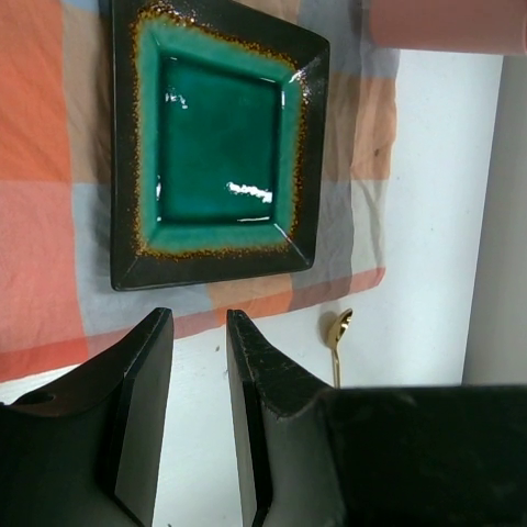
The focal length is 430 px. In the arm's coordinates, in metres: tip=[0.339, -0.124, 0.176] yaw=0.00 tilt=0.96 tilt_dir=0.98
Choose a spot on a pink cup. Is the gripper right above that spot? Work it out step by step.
Pink cup: pixel (478, 26)
Spot straight below the gripper: (51, 269)
Error right in the picture ~ 0.299 m
Error up in the picture ~ 0.177 m
Picture right, in the arm's axes = (cos(yaw), sin(yaw)) = (cos(0.00), sin(0.00)) = (1.000, 0.000)
Picture up, in the arm's axes = (-sin(yaw), cos(yaw)) = (0.000, 1.000)
Move = error right * picture right + error up * picture up = 0.299 * (1.000, 0.000) + 0.177 * (0.000, 1.000) = (0.299, 0.177) m
Target = tip + move = (0.339, -0.124) + (0.299, 0.177) = (0.638, 0.053) m
Distance to move = sqrt(0.299**2 + 0.177**2) = 0.347 m
Lined up (within 0.02 m)? 0.347 >= 0.02, so no
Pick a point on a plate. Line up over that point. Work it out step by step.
Plate: pixel (222, 81)
Spot straight below the gripper: (51, 269)
Error right in the picture ~ 0.133 m
Error up in the picture ~ 0.133 m
Picture right, in the arm's axes = (cos(yaw), sin(yaw)) = (cos(0.00), sin(0.00)) = (1.000, 0.000)
Picture up, in the arm's axes = (-sin(yaw), cos(yaw)) = (0.000, 1.000)
Move = error right * picture right + error up * picture up = 0.133 * (1.000, 0.000) + 0.133 * (0.000, 1.000) = (0.133, 0.133) m
Target = tip + move = (0.339, -0.124) + (0.133, 0.133) = (0.472, 0.009) m
Distance to move = sqrt(0.133**2 + 0.133**2) = 0.188 m
Already lined up (within 0.02 m)? 0.188 >= 0.02, so no
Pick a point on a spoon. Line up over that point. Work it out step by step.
Spoon: pixel (338, 328)
Spot straight below the gripper: (51, 269)
Error right in the picture ~ 0.311 m
Error up in the picture ~ -0.097 m
Picture right, in the arm's axes = (cos(yaw), sin(yaw)) = (cos(0.00), sin(0.00)) = (1.000, 0.000)
Picture up, in the arm's axes = (-sin(yaw), cos(yaw)) = (0.000, 1.000)
Move = error right * picture right + error up * picture up = 0.311 * (1.000, 0.000) + (-0.097) * (0.000, 1.000) = (0.311, -0.097) m
Target = tip + move = (0.339, -0.124) + (0.311, -0.097) = (0.650, -0.221) m
Distance to move = sqrt(0.311**2 + (-0.097)**2) = 0.326 m
Already lined up (within 0.02 m)? 0.326 >= 0.02, so no
